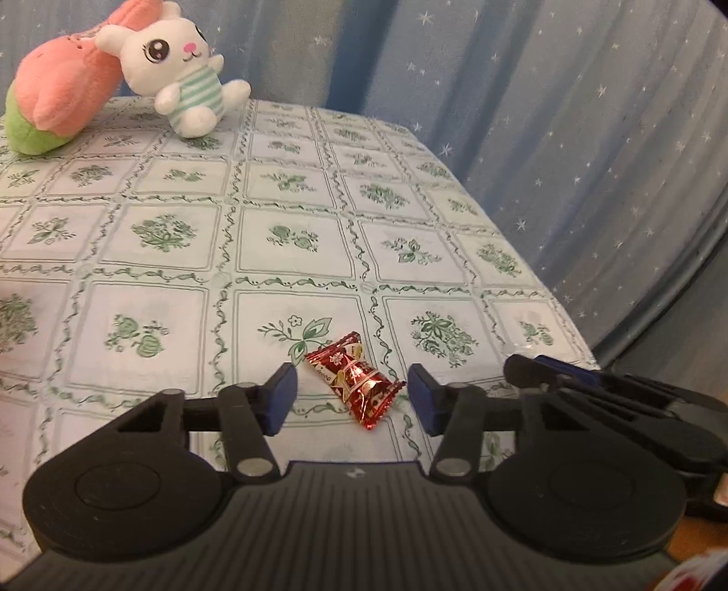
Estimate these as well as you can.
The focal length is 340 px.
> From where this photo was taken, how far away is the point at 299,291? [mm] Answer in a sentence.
The estimated depth of the point at 299,291 from the camera is 221mm.
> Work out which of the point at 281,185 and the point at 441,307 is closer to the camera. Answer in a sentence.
Of the point at 441,307 and the point at 281,185, the one nearer the lens is the point at 441,307.
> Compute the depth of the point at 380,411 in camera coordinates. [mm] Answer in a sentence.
The camera is separated from the point at 380,411 by 169mm.
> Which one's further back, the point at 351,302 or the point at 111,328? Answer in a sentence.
Between the point at 111,328 and the point at 351,302, the one that lies farther from the camera is the point at 351,302.
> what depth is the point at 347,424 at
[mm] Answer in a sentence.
The depth at the point at 347,424 is 168mm.
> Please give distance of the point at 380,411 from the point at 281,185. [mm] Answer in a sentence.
The point at 380,411 and the point at 281,185 sit about 223mm from each other.
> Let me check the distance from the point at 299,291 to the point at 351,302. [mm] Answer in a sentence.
The segment joining the point at 299,291 and the point at 351,302 has a length of 35mm.
